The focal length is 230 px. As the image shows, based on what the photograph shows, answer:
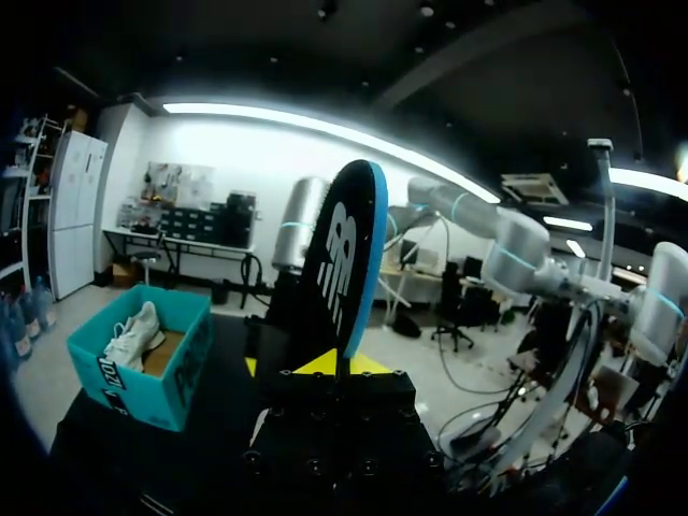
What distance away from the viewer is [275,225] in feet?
9.543

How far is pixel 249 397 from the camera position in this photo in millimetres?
456

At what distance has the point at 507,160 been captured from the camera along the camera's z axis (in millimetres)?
3185

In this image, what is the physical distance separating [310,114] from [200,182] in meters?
1.625

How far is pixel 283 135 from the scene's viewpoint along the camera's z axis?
2.724m

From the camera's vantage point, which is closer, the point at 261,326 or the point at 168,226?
the point at 261,326

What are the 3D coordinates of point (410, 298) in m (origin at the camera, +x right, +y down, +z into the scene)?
(1.132, 0.598, 3.804)

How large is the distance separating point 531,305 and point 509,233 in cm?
635.3

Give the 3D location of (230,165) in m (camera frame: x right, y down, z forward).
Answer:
(-1.529, -1.324, 2.559)

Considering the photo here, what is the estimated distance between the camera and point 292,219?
0.390m

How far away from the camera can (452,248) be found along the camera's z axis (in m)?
3.882

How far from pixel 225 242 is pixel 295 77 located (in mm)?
2411

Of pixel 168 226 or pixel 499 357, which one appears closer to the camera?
pixel 168 226

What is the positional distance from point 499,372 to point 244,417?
9.305ft

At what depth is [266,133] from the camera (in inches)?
103.90

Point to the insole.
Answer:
(350, 259)

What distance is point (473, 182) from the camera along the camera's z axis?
10.877 feet

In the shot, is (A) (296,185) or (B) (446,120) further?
(B) (446,120)
